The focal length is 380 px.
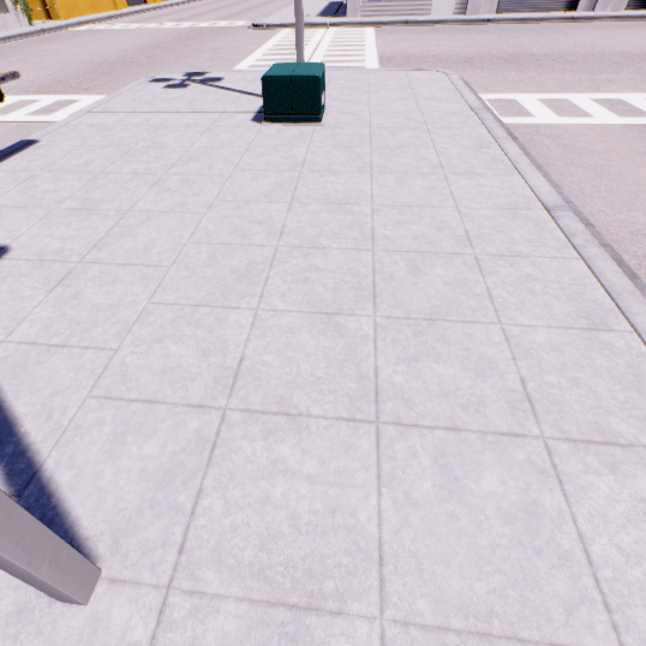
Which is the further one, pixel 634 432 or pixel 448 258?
pixel 448 258

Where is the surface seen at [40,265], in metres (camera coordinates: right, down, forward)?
(-3.63, -0.74, 4.70)

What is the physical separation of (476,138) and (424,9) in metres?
25.2

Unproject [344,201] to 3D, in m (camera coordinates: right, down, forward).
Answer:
(0.31, -1.91, 5.93)

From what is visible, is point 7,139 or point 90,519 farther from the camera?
point 7,139

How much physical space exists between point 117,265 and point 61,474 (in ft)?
9.02

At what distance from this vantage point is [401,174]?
261 inches

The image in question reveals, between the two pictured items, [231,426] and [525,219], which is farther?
[525,219]

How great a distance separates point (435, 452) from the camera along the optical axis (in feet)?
9.77

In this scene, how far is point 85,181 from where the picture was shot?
21.5 ft

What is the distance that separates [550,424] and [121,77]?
59.2 feet

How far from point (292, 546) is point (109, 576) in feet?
3.68

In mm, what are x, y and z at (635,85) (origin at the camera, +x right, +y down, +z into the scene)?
(9513, -7276, 11941)

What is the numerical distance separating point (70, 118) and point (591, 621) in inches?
502

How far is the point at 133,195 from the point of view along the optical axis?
616 cm

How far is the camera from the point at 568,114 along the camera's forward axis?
9902 millimetres

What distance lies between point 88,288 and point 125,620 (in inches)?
135

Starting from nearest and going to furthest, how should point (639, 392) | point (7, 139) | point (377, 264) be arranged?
1. point (639, 392)
2. point (377, 264)
3. point (7, 139)

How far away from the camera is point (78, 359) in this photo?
11.8ft

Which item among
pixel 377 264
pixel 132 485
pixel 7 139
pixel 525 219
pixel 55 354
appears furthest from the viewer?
pixel 7 139

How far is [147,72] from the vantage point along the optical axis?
14808 mm

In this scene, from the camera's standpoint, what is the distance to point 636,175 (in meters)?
7.17

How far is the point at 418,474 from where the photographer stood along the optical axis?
9.35 feet
